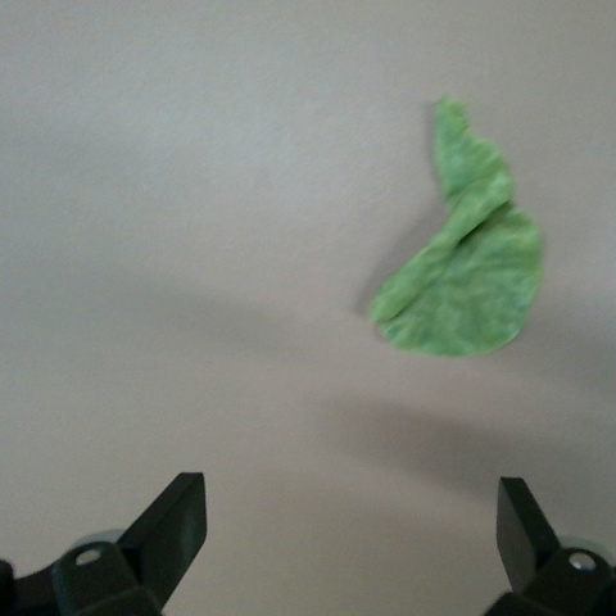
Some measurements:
Q: Please estimate the fingertips' distance from the leaf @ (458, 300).
A: 16.2 centimetres.
